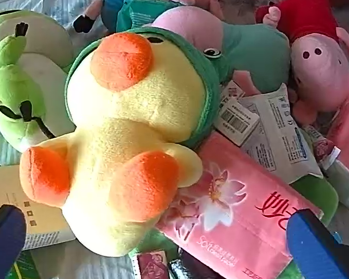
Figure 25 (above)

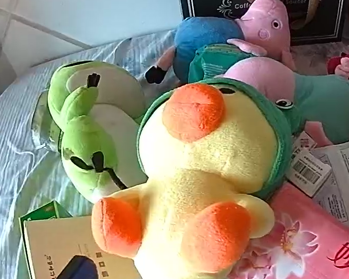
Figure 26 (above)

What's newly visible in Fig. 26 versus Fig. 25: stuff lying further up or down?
Up.

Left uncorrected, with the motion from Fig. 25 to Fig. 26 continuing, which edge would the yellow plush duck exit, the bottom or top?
Bottom.

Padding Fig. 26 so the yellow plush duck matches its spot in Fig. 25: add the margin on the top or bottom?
Bottom.

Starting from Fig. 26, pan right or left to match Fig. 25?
Right.

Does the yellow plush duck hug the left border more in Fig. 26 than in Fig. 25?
No.

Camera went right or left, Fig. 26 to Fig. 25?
Right.

